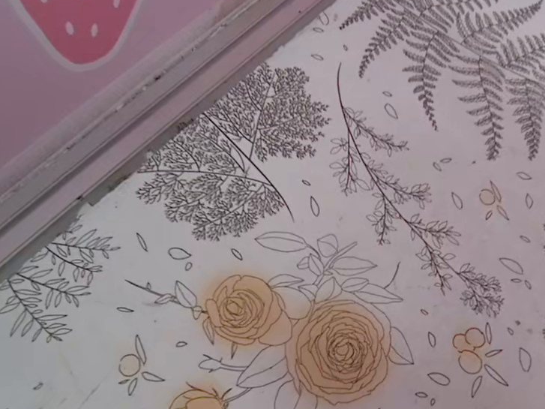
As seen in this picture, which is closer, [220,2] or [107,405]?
[107,405]

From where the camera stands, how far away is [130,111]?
12.03 inches

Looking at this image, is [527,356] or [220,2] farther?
[220,2]

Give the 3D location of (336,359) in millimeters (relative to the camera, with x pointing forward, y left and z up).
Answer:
(189, -24, -56)

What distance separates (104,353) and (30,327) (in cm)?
2.9

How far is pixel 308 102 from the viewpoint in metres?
0.248

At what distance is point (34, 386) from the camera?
0.648 ft

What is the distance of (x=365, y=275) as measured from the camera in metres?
0.204

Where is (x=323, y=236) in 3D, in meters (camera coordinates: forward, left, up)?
(0.215, -0.022, -0.013)

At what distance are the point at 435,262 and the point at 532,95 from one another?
10.1cm

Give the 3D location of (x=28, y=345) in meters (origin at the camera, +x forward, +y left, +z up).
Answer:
(0.205, 0.086, -0.050)

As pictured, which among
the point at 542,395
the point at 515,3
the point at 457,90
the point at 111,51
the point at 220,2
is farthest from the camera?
the point at 220,2

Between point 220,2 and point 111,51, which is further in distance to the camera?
point 220,2

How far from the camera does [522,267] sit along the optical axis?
0.197 metres

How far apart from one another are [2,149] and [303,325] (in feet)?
0.570

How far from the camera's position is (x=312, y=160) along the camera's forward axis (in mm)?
233

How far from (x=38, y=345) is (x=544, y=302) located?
7.72 inches

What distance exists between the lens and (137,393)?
0.629 feet

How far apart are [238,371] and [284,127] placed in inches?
4.16

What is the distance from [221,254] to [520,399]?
13.1 centimetres

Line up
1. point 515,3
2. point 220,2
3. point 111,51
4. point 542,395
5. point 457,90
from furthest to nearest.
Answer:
point 220,2 > point 111,51 > point 515,3 > point 457,90 > point 542,395

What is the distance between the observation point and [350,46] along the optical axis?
0.263 metres

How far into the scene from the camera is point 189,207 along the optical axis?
0.227m
